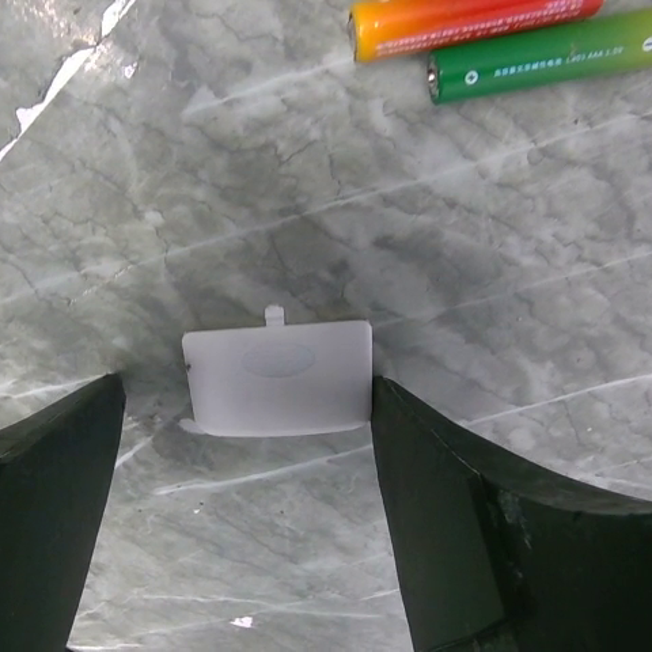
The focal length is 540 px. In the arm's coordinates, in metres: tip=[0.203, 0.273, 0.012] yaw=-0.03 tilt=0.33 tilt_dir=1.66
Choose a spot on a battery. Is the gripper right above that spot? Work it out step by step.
Battery: at (637, 40)
Going straight down, the gripper lands at: (243, 389)
Error right in the image ≈ 0.074 m
Error up in the image ≈ 0.087 m
Image right, in the arm's axes = (cos(yaw), sin(yaw)) = (cos(-0.03), sin(-0.03)) = (1.000, -0.030)
Image up, in the arm's axes = (-sin(yaw), cos(yaw)) = (0.030, 1.000)
Move = error right · image right + error up · image up = 0.074 · (1.000, -0.030) + 0.087 · (0.030, 1.000) = (0.077, 0.085) m
New position = tip + move = (0.203, 0.273) + (0.077, 0.085) = (0.280, 0.358) m
Length of the move = √(0.077² + 0.085²) = 0.115 m
Lined up (within 0.02 m)? 0.115 ≥ 0.02, so no
